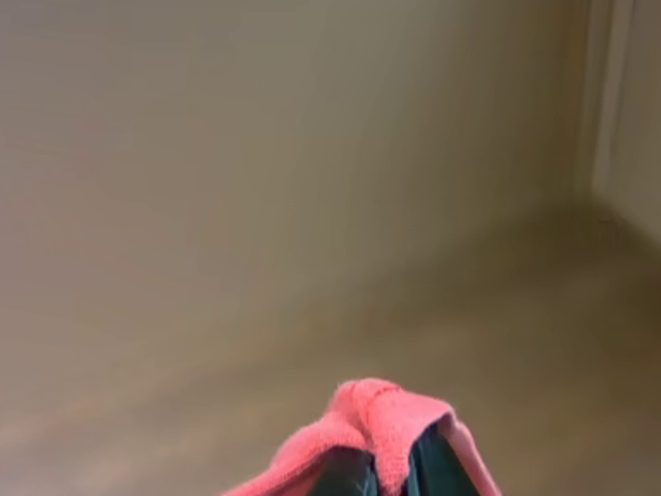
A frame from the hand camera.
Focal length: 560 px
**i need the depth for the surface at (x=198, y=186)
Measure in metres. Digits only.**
0.689

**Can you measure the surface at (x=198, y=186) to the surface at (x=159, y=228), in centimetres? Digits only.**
7.4

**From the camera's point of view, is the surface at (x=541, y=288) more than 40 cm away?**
yes

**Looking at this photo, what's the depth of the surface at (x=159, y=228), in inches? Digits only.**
28.0

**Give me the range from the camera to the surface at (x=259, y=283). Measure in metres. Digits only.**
0.799

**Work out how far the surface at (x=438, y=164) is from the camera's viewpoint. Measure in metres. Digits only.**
0.756

